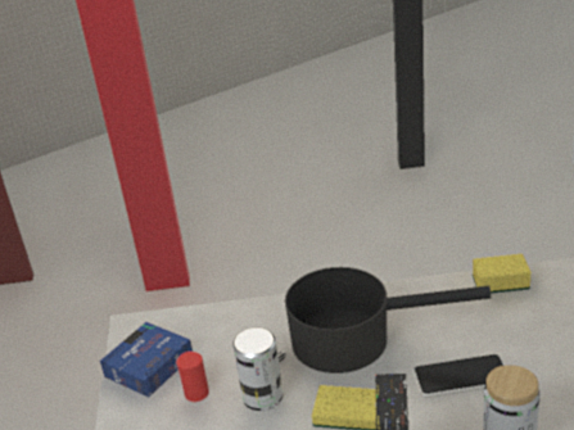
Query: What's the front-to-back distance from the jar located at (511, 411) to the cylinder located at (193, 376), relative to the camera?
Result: 0.19 m.
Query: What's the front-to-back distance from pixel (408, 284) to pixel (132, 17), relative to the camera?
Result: 0.93 m.
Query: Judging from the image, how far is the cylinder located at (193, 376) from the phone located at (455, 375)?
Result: 0.42 m.
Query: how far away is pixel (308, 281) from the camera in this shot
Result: 1.54 m.
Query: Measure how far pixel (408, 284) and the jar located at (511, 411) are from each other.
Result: 0.45 m.
